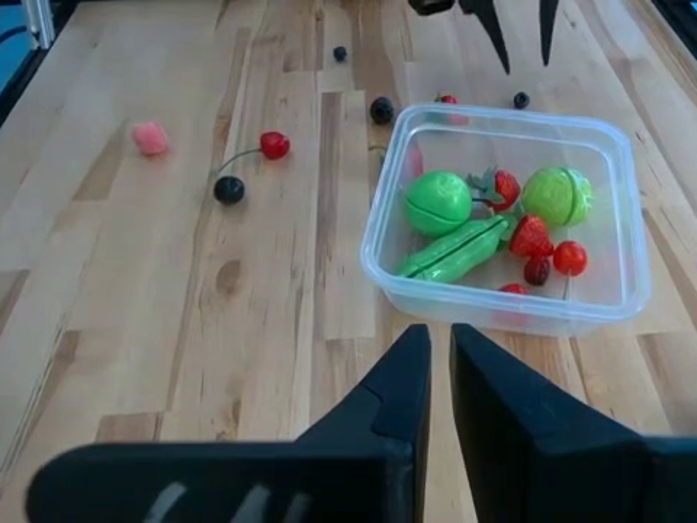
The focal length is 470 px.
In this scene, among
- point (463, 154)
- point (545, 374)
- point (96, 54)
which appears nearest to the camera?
point (545, 374)

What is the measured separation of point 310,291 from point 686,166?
1.219ft

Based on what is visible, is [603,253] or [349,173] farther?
[349,173]

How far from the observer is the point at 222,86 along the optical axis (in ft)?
1.692

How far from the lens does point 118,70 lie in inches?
21.39

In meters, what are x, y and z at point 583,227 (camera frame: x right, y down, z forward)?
(0.189, -0.028, 0.365)

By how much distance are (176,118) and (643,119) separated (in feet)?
1.570

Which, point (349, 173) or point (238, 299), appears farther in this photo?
point (349, 173)

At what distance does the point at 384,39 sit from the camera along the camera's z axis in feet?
1.827

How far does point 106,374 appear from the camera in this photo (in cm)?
33.2

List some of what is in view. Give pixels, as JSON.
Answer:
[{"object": "clear tupperware", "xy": [508, 130]}]

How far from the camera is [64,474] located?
0.126 ft

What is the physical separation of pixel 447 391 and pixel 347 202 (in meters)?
0.179

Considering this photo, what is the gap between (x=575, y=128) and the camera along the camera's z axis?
35.6 centimetres

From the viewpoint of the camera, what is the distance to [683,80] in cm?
50.2

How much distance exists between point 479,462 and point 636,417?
0.263m

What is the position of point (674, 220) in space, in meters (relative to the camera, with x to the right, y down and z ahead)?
(0.280, -0.036, 0.379)

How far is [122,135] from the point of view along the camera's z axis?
47.6cm
